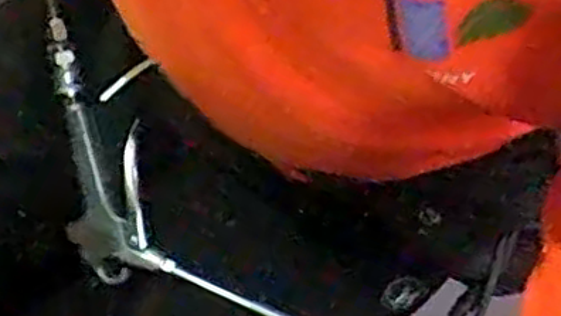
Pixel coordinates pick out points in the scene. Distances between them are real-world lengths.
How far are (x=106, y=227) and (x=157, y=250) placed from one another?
0.042 m

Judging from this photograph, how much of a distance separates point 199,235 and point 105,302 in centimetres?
8.0

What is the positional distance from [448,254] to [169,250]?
18.2cm

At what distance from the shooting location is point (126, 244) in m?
0.583

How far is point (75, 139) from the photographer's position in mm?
586

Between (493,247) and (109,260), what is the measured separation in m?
0.254

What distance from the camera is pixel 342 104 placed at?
358 millimetres

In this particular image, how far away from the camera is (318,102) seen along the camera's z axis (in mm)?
374

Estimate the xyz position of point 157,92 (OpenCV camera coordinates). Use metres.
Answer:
(-0.080, -0.043, 0.569)

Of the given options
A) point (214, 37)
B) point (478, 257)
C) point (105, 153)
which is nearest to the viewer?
point (214, 37)

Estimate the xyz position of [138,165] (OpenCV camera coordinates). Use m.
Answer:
(-0.094, 0.005, 0.574)

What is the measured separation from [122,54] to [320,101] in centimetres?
23.8

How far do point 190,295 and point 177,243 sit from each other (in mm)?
37

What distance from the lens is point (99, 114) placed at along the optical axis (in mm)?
575

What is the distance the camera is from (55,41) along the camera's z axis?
57.0 cm

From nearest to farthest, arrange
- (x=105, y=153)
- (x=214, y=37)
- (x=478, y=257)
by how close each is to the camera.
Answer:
(x=214, y=37), (x=478, y=257), (x=105, y=153)

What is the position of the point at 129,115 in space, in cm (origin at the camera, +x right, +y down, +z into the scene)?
(-10.0, -2.8, 57.1)

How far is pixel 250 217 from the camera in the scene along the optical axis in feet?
1.890

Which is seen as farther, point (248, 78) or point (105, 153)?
point (105, 153)

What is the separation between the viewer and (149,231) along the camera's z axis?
0.581m

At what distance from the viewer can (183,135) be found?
0.573 m

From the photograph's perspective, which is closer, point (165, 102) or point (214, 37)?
point (214, 37)

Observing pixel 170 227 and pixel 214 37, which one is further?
pixel 170 227
